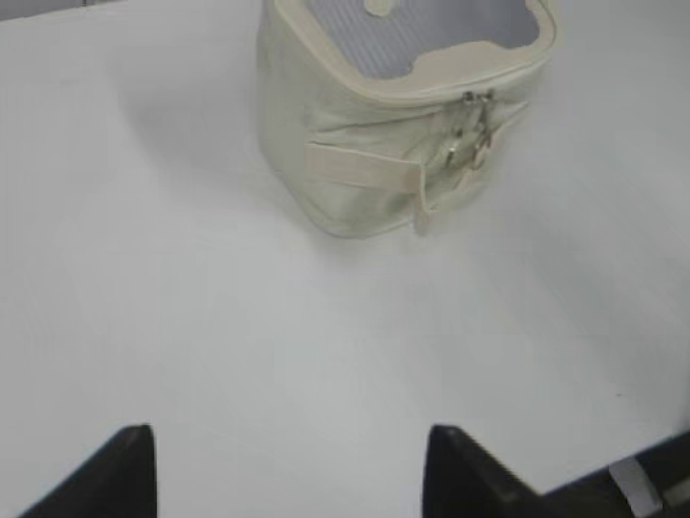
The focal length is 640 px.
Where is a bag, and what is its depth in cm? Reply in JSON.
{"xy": [354, 169], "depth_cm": 43.0}
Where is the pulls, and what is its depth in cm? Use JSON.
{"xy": [484, 115], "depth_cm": 41.7}
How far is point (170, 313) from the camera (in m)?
0.456
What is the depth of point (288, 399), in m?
0.426
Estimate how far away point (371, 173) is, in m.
0.429
